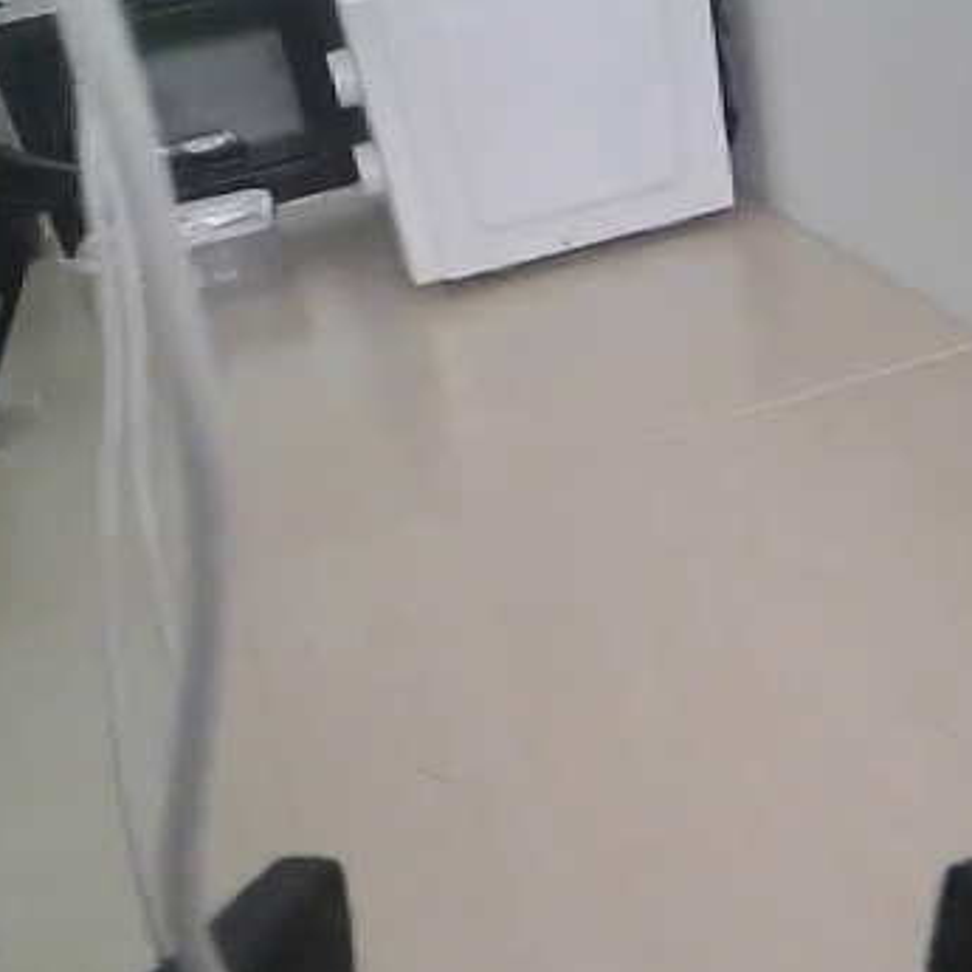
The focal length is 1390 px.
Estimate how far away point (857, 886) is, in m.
0.528
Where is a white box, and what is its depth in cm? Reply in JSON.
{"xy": [545, 94], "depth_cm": 119.3}
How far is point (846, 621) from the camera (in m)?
0.683
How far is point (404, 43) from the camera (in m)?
1.139
